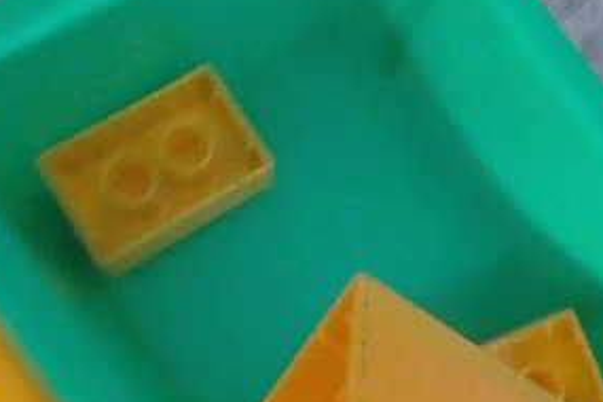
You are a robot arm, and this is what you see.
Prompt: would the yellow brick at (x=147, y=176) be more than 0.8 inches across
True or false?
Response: True

